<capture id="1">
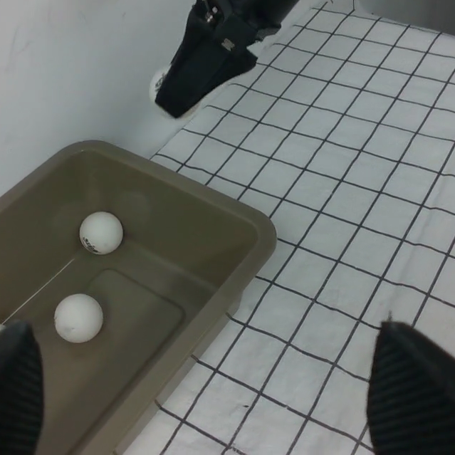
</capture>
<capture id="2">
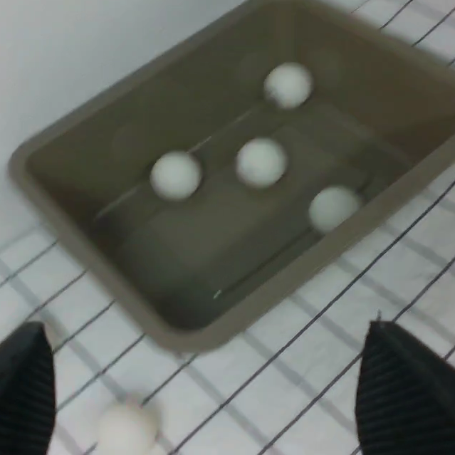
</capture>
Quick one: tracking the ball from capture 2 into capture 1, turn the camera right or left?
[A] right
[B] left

B

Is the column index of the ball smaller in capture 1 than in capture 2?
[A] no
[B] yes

B

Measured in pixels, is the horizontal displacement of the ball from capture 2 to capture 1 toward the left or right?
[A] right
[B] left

B

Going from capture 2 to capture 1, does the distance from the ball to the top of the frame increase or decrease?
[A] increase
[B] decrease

A

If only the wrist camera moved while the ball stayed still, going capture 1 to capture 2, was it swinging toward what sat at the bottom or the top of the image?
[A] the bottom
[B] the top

A

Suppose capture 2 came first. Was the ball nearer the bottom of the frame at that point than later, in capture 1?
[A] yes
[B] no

B

